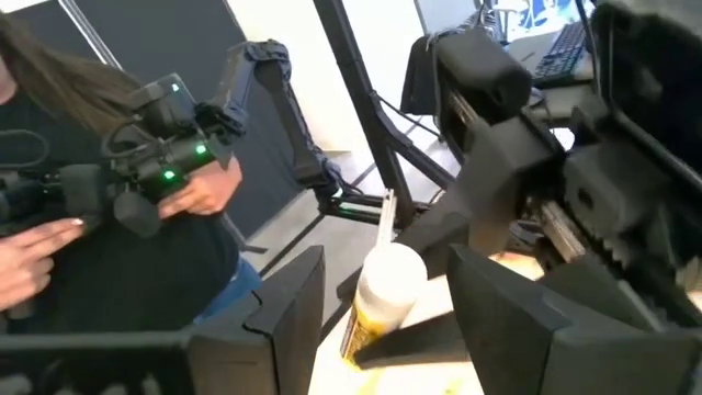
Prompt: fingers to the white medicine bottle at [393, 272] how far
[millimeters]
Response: 16 millimeters

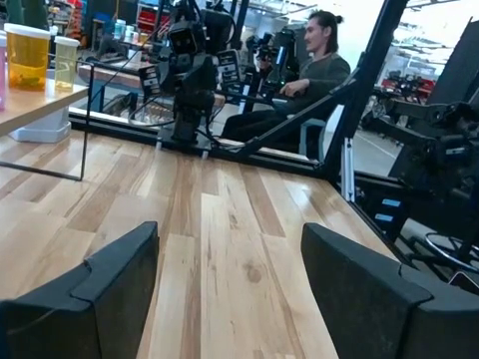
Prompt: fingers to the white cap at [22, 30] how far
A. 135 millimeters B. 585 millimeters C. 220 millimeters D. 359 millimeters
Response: D

